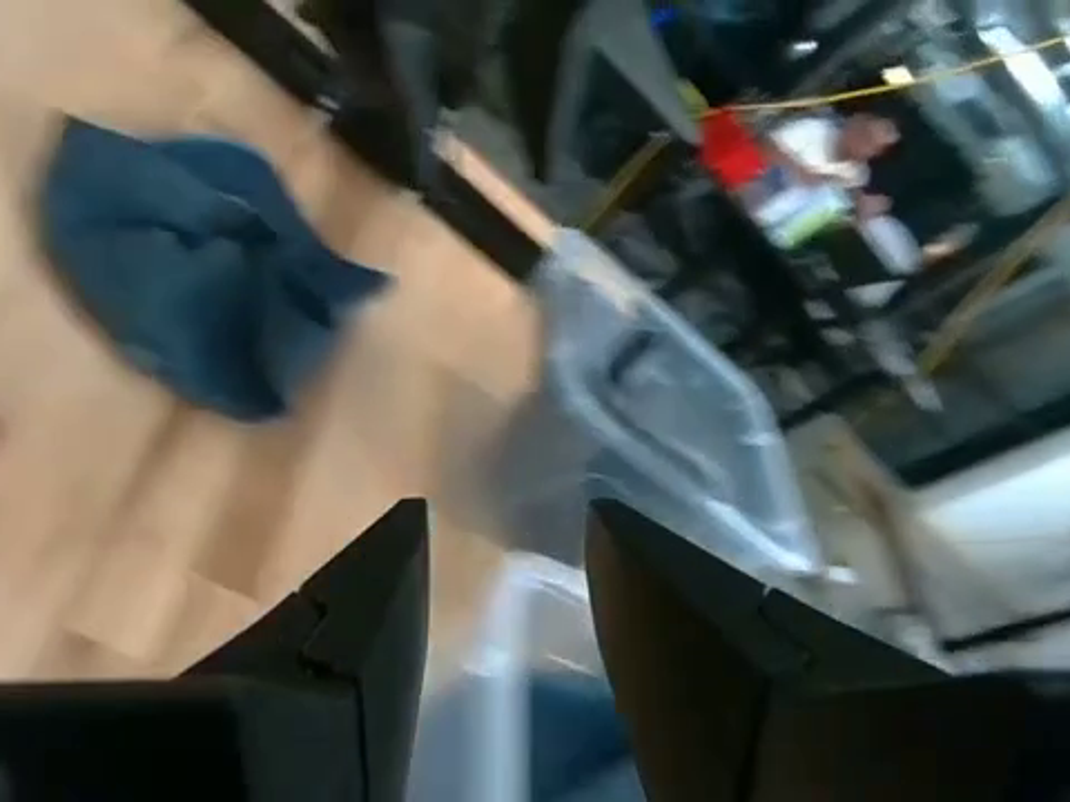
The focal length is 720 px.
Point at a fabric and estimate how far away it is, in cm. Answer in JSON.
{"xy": [197, 266], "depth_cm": 41.2}
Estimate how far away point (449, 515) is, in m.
0.50
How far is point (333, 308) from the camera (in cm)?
45.5
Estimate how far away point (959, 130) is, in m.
3.59
